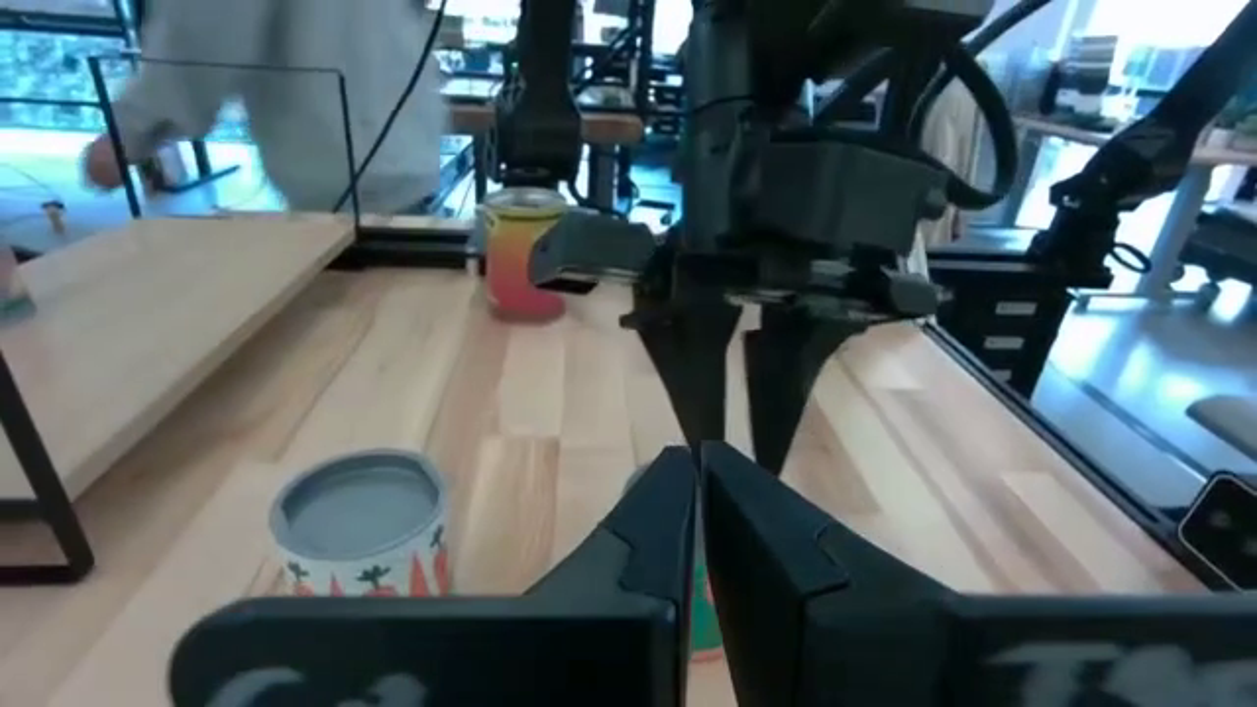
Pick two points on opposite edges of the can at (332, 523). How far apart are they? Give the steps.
Real span ≈ 6.3 cm
Edge pixels: (270, 523), (446, 523)
Apparent span = 446 - 270 = 176 px
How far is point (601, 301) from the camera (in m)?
0.589
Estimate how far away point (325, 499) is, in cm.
25.6
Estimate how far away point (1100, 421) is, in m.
2.137
